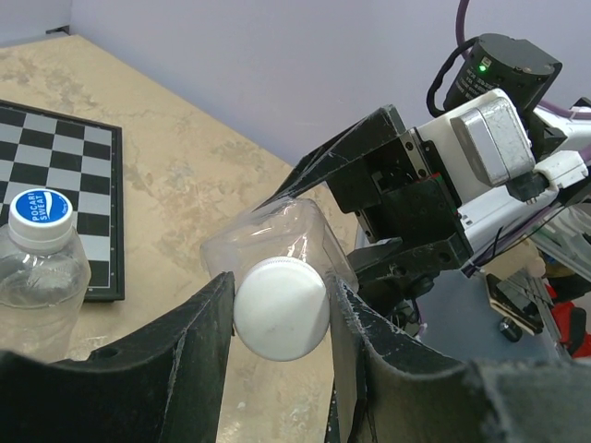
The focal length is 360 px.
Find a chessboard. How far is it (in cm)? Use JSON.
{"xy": [70, 156], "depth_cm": 48.3}
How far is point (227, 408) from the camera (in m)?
0.386
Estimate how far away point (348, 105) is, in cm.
72.5
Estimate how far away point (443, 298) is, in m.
0.726
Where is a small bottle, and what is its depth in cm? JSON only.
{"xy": [43, 263], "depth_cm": 21.9}
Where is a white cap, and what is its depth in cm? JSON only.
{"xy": [282, 308], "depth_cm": 13.4}
